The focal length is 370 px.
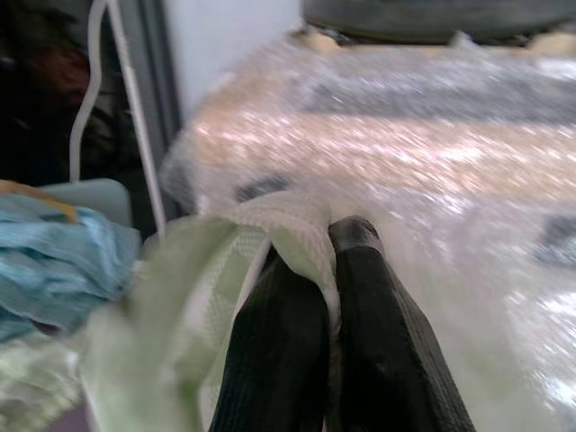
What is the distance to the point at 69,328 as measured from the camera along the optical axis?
0.381 metres

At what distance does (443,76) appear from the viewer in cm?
30.8

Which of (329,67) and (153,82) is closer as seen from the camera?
(329,67)

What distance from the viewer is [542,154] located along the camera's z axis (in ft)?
0.856

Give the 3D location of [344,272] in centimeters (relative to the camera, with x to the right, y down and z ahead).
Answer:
(1.0, 1.1, 6.7)

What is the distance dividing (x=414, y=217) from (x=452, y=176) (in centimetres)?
4.3

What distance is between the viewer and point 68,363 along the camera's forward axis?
366mm

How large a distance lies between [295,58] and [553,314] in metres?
0.323

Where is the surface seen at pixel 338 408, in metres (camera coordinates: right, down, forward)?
(0.009, 0.034, 0.062)

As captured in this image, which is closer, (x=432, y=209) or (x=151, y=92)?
(x=432, y=209)

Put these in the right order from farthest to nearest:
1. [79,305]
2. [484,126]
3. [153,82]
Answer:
[153,82]
[79,305]
[484,126]

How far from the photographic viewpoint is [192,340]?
0.094m

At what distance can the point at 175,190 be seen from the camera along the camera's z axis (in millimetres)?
403

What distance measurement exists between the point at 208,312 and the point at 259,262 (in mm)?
29

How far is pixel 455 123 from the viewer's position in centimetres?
28.3

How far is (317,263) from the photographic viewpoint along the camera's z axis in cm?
6.4

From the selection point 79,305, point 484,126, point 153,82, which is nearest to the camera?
point 484,126

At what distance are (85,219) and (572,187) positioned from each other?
49.1 centimetres

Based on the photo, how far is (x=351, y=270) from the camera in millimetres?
66

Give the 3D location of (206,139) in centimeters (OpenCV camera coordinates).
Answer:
(-7.9, -7.0, 35.1)

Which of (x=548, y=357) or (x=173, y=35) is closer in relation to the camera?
(x=548, y=357)

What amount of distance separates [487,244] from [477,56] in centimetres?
16.1

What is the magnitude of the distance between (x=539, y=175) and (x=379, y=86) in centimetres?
14.2
